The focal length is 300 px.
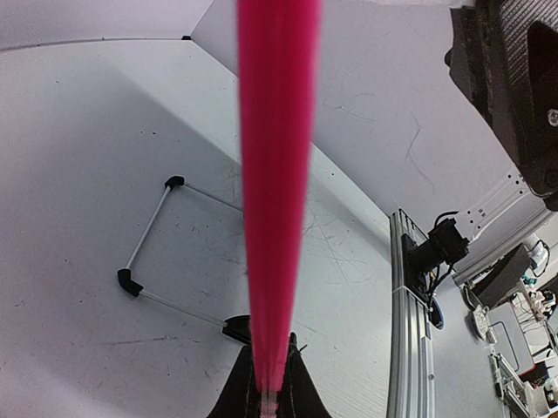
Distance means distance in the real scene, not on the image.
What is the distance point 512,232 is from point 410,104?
1.558 feet

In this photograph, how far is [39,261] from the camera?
0.18 metres

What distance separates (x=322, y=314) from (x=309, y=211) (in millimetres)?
195

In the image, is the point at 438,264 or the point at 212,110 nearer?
the point at 212,110

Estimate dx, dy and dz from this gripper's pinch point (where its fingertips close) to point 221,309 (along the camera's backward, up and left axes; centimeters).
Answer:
(-17.3, -4.9, 4.7)

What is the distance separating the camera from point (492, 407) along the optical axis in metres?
0.46

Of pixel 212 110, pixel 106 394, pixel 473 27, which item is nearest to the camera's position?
pixel 473 27

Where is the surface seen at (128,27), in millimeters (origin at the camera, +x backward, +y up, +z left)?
(-496, 368, 299)

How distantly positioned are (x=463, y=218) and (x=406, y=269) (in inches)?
6.22

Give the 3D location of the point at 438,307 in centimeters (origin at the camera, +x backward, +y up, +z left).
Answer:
(-55.6, -23.0, -36.6)

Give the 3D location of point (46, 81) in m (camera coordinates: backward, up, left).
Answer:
(-0.290, 0.161, 0.296)

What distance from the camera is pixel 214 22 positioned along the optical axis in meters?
0.70

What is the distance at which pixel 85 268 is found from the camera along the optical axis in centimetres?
20.5

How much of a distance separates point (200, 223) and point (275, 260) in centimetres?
29.0

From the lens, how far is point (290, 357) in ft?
0.26

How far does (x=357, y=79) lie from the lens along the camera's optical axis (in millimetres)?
661

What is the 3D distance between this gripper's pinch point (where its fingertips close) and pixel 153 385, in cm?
14.9

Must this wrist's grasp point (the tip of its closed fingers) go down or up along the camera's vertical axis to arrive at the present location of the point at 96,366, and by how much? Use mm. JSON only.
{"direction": "down", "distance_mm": 63}

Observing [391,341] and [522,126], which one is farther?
[391,341]

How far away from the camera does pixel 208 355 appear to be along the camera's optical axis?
22.6 cm

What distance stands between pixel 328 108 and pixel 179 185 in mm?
502

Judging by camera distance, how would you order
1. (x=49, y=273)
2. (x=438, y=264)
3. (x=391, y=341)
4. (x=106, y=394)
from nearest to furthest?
(x=106, y=394)
(x=49, y=273)
(x=391, y=341)
(x=438, y=264)

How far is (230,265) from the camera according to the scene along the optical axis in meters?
0.31

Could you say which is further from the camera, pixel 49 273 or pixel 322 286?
pixel 322 286

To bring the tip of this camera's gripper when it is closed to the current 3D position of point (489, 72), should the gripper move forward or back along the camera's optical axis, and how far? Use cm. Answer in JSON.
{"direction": "back", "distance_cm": 2.9}

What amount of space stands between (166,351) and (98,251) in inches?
3.99

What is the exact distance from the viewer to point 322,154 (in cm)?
72.1
